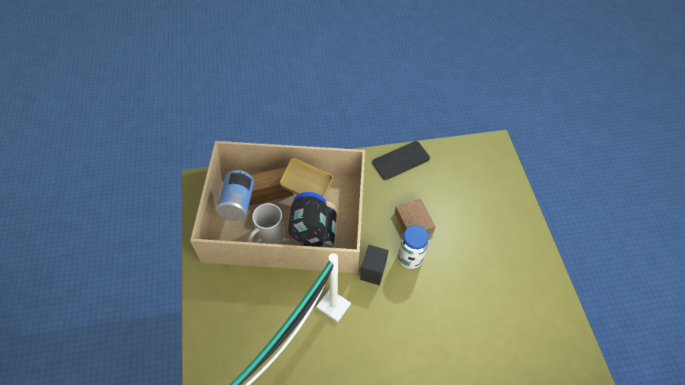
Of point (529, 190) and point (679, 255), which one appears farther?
point (679, 255)

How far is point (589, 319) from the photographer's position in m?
2.169

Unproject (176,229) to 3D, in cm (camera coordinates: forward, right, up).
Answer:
(237.1, -74.6, -16.7)

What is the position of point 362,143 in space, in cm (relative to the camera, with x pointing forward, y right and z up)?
(264.9, 10.2, 24.8)

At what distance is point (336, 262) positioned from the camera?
3.450 feet

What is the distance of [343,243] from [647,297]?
1.576 metres

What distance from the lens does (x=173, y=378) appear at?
2.022 metres

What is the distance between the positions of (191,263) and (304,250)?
12.35 inches

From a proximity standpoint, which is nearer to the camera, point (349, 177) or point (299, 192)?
point (299, 192)

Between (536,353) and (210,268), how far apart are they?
815 mm

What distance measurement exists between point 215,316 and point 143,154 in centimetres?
156.8

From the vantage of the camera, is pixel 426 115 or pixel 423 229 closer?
pixel 423 229

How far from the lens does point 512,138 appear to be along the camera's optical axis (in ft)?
8.782

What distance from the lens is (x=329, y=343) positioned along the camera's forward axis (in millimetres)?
1234

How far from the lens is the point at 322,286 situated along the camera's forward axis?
3.519 feet

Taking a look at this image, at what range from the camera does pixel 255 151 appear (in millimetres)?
1419

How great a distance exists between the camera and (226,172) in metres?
1.489
